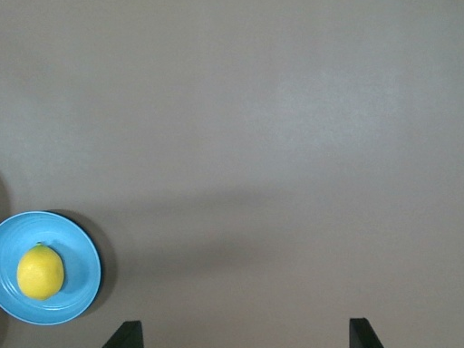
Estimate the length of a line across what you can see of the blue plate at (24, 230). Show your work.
Physical span: about 19.7 cm
Edge pixels: (41, 211), (41, 324)
Apparent span = 324 - 211 = 113 px
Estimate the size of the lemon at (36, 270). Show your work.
Physical span: about 7.6 cm
Edge pixels: (22, 256), (57, 290)
Apparent span = sqrt((57 - 22)^2 + (290 - 256)^2) = 49 px
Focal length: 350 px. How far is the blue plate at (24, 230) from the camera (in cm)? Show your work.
Depth = focal length * physical span / apparent span = 350 * 19.7 / 113 = 61.0 cm
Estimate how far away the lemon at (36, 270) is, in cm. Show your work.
Depth = focal length * physical span / apparent span = 350 * 7.6 / 49 = 54.3 cm
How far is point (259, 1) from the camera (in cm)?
55.2
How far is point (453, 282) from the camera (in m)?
0.609
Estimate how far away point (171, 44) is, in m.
0.561
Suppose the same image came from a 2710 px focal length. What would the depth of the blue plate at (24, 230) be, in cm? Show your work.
Depth = focal length * physical span / apparent span = 2710 * 19.7 / 113 = 472.5 cm
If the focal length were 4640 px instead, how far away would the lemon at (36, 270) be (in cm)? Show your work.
Depth = focal length * physical span / apparent span = 4640 * 7.6 / 49 = 719.7 cm
